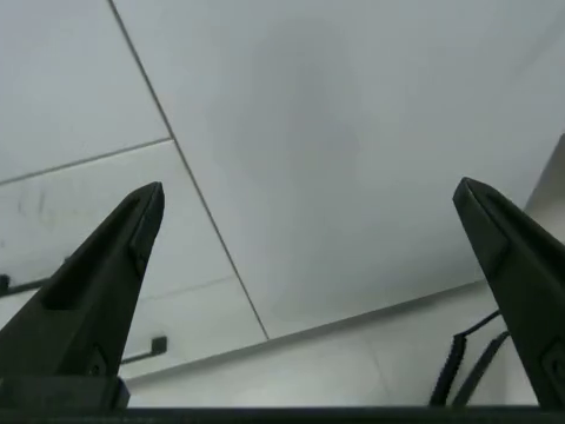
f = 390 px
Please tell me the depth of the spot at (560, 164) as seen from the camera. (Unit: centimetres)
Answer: 74 centimetres
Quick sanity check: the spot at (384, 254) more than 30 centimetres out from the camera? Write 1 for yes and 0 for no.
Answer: 1
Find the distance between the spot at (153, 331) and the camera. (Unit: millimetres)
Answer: 526 millimetres
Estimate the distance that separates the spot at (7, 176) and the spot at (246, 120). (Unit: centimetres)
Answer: 20 centimetres
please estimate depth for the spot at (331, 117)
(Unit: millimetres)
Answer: 332 millimetres
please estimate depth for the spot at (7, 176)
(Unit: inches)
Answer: 12 inches
